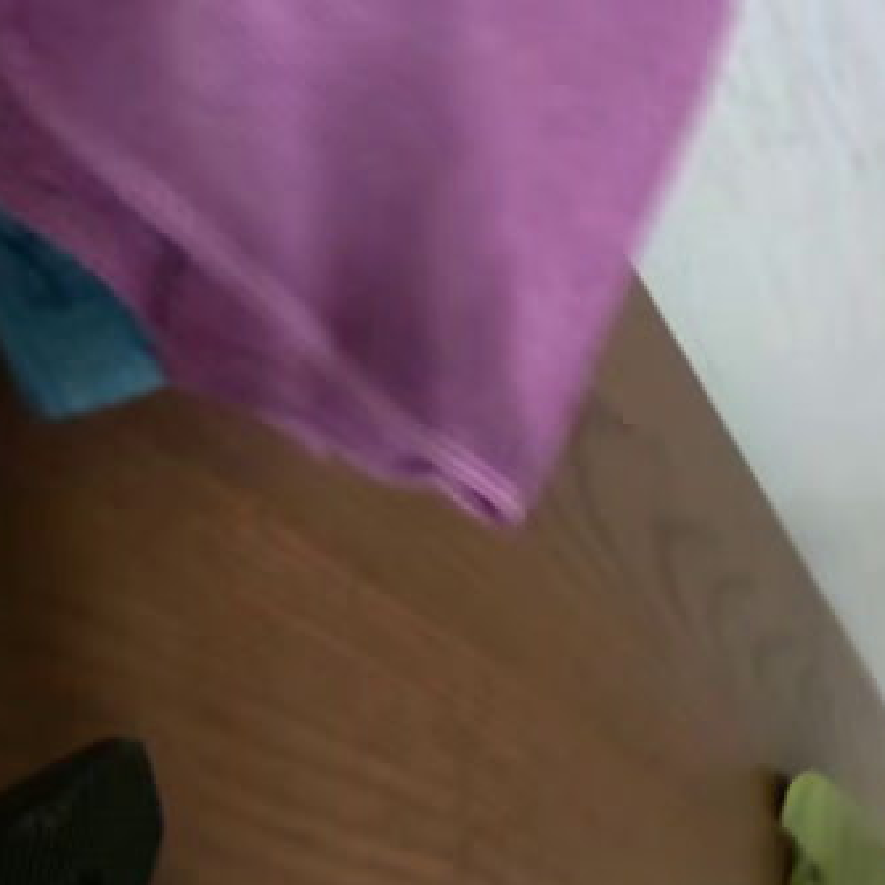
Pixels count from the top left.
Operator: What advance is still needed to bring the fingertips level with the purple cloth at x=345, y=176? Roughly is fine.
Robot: 7 centimetres
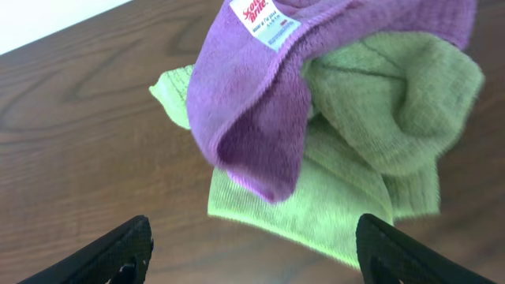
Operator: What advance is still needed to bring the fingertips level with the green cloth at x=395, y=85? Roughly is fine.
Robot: 9 centimetres
